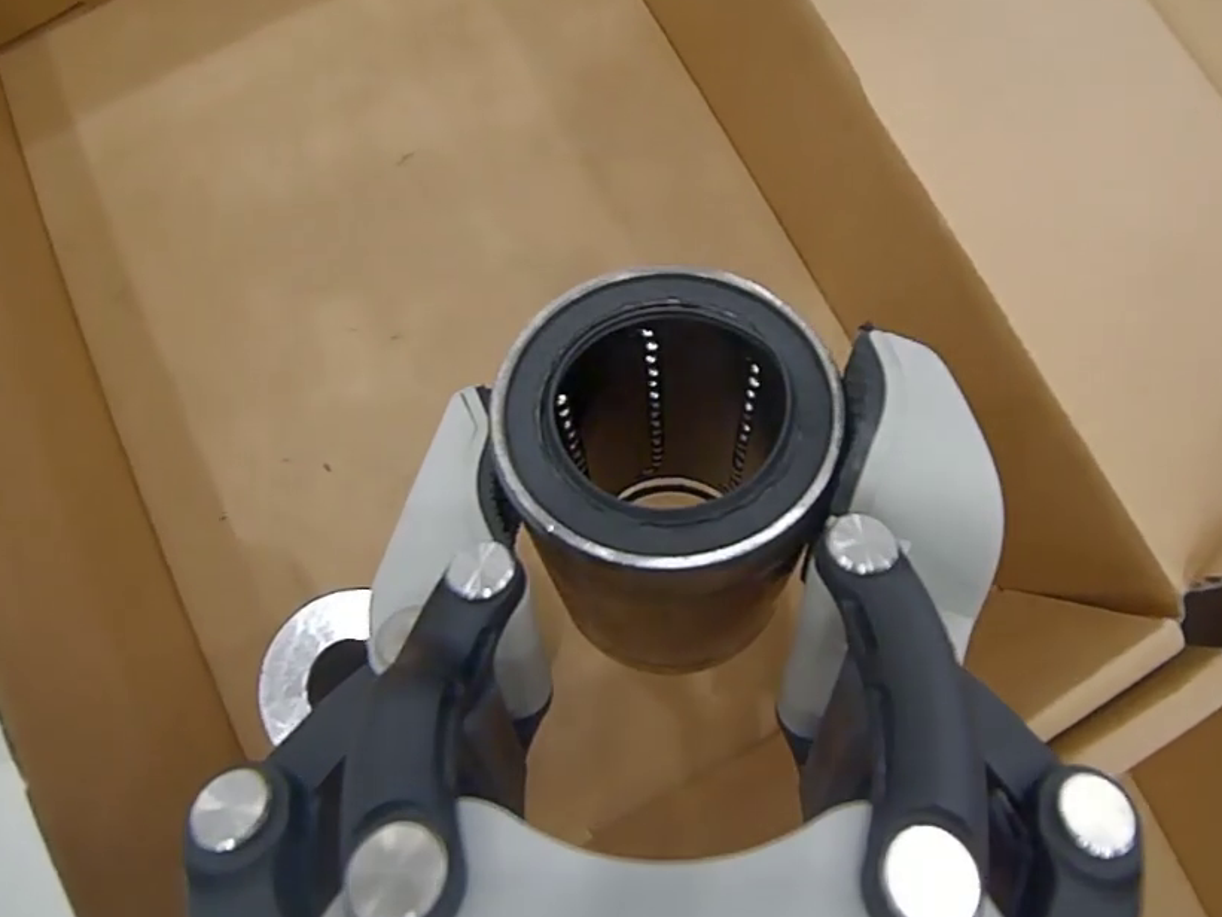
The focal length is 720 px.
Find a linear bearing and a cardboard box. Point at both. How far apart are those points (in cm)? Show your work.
Linear bearing: at (664, 557), depth ≈ 9.5 cm
Cardboard box: at (366, 154), depth ≈ 22.1 cm
Difference across the image ≈ 13.7 cm
Depth difference = 22.1 − 9.5 = 12.6 cm
Distance = √(difference across the image² + depth difference²) = √(13.7² + 12.6²) = 18.6 cm
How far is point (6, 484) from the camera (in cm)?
15.4
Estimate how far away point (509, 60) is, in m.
0.23
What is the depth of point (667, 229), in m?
0.22
